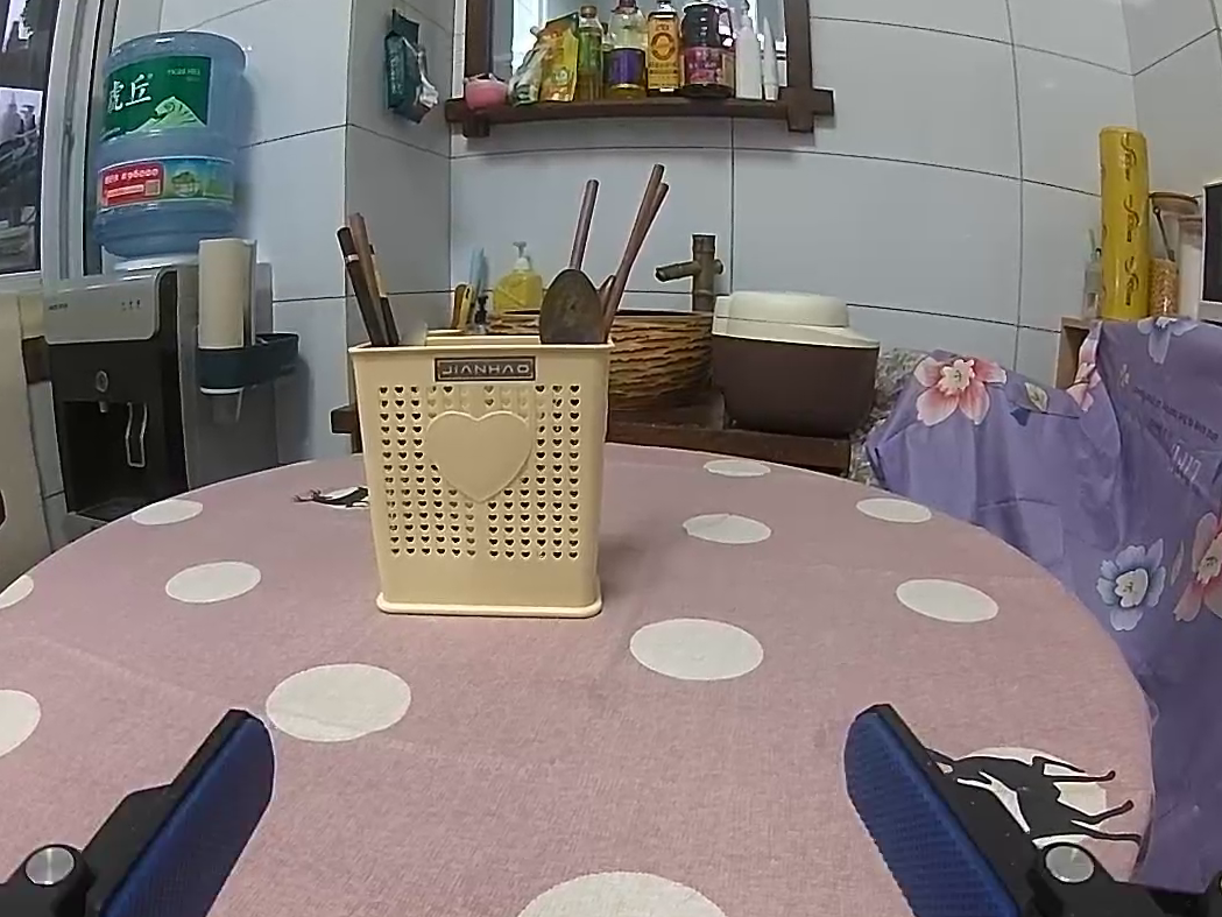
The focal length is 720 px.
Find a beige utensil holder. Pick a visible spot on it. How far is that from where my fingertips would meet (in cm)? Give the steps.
Where the fingertips would meet: at (564, 707), depth ≈ 12.9 cm
Beige utensil holder: at (482, 434), depth ≈ 38.0 cm
Ahead = object depth - fingertip depth = 38.0 - 12.9 = 25.1 cm
Right of the fingertips ≈ -4.2 cm
Down from the fingertips ≈ -7.7 cm
Distance = sqrt(ahead^2 + right^2 + down^2) = sqrt(25.1^2 + (-4.2)^2 + (-7.7)^2) = 26.6 cm
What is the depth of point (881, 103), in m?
1.130
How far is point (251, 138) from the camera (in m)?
1.084
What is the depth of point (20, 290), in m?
0.950
